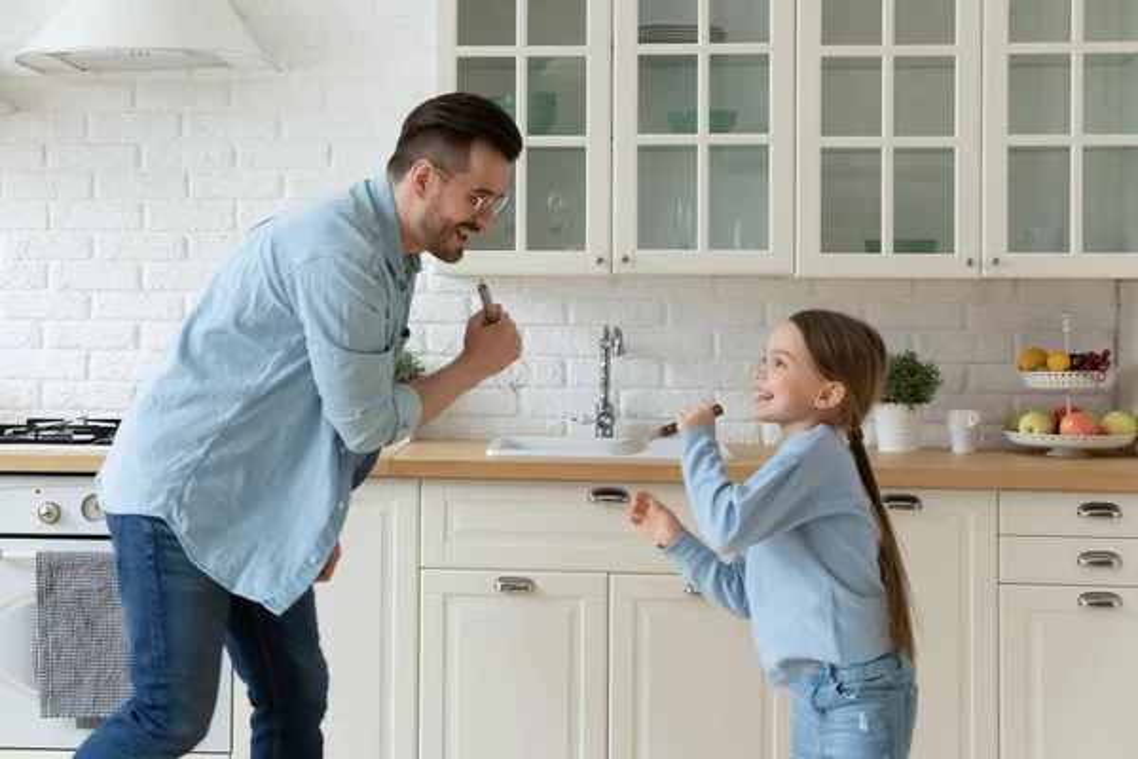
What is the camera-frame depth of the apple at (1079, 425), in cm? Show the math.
Opposite edges: (1058, 427), (1098, 427)
Actual size across the line of sight ~ 9.1 cm
Size in pixels = 1098 - 1058 = 40 px
Focal length ~ 1430 px
Depth = focal length * actual size / size in pixels = 1430 * 9.1 / 40 = 325.3 cm
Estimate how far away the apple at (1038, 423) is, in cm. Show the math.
Opposite edges: (1018, 421), (1056, 423)
Actual size across the line of sight ~ 8.8 cm
Size in pixels = sqrt((1056 - 1018)**2 + (423 - 421)**2) = 38 px
Depth = focal length * actual size / size in pixels = 1430 * 8.8 / 38 = 331.2 cm
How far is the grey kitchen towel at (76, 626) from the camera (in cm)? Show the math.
Opposite edges: (82, 551), (81, 722)
Actual size across the line of sight ~ 36.1 cm
Size in pixels = sqrt((82 - 81)**2 + (722 - 551)**2) = 171 px
Depth = focal length * actual size / size in pixels = 1430 * 36.1 / 171 = 301.9 cm
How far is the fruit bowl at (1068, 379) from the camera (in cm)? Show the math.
Opposite edges: (1023, 381), (1114, 379)
Actual size across the line of sight ~ 21.2 cm
Size in pixels = sqrt((1114 - 1023)**2 + (381 - 379)**2) = 91 px
Depth = focal length * actual size / size in pixels = 1430 * 21.2 / 91 = 333.1 cm
